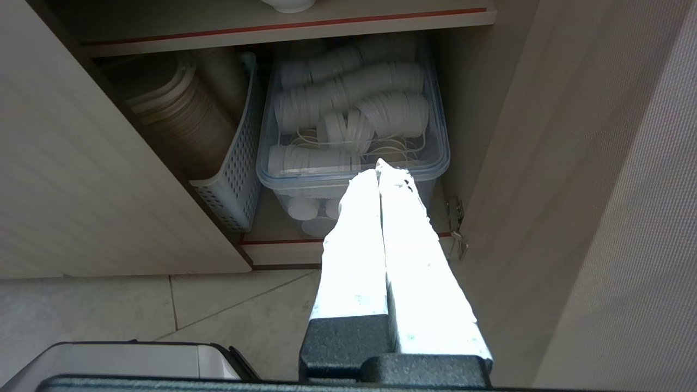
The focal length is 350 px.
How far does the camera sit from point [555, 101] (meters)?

The camera is 0.262 meters from point [555, 101].

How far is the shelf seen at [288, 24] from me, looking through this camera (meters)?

The camera is 0.404 meters from the shelf seen at [288, 24].

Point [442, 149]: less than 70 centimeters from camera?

Yes.

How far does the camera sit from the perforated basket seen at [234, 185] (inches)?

Approximately 24.9 inches.

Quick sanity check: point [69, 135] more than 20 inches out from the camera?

No.

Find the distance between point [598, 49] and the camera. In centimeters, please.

Somewhere near 20.9 centimeters.

